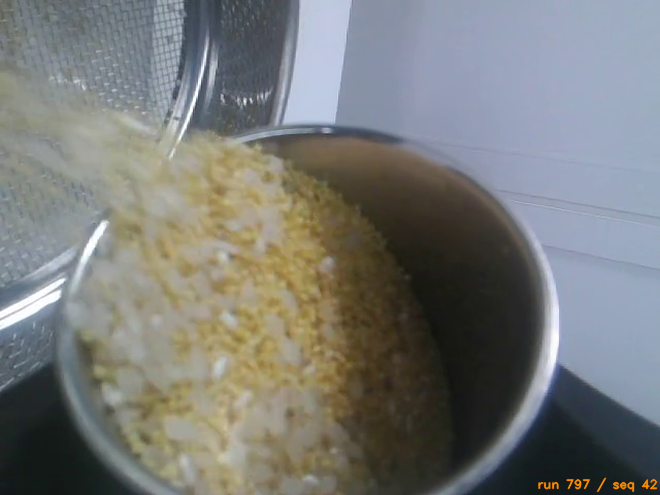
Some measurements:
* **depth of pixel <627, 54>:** 0.662 m
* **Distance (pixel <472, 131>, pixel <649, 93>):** 0.224 m
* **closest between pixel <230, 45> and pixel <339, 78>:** Pixel <230, 45>
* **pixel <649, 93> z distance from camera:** 0.659 m
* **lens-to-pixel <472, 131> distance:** 0.764 m
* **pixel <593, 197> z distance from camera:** 0.707 m
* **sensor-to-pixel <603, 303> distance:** 0.712 m
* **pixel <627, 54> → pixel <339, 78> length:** 0.444 m
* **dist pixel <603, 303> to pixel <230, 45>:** 0.675 m
